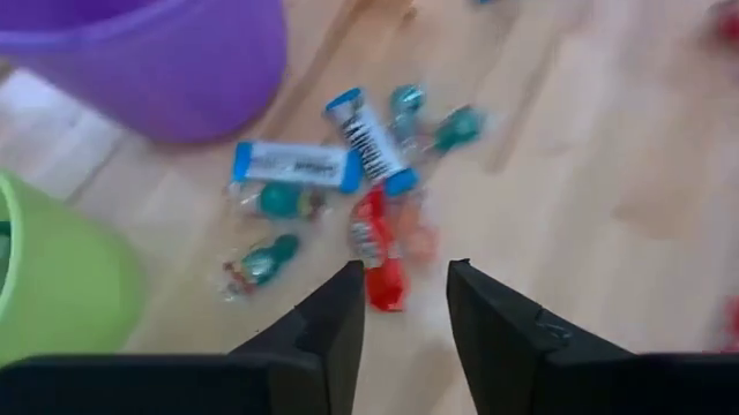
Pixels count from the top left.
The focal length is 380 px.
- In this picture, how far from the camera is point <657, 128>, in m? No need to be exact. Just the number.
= 0.30
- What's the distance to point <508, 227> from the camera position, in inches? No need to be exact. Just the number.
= 11
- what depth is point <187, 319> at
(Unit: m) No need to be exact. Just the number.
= 0.25
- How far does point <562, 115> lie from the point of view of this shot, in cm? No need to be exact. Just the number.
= 30
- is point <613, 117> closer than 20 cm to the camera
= No
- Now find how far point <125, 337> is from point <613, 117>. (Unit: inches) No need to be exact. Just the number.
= 16
